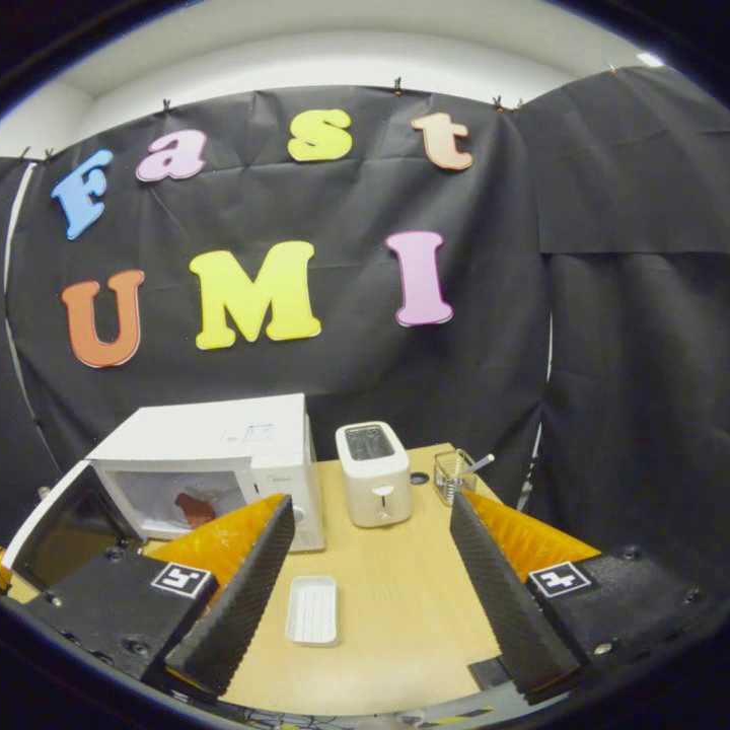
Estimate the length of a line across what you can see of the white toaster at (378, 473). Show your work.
True span ≈ 12.1 cm
Edges: (343, 480), (409, 468)
Apparent span = √((409 − 343)² + (480 − 468)²) = 67 px
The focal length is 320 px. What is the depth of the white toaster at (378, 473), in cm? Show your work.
Distance = focal length × true span / apparent span = 320 × 12.1 / 67 = 57.8 cm
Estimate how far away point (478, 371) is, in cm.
98.5
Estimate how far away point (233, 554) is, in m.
0.09
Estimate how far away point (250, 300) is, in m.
0.85
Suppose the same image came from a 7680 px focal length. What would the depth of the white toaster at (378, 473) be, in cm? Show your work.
Distance = focal length × true span / apparent span = 7680 × 12.1 / 67 = 1387.0 cm
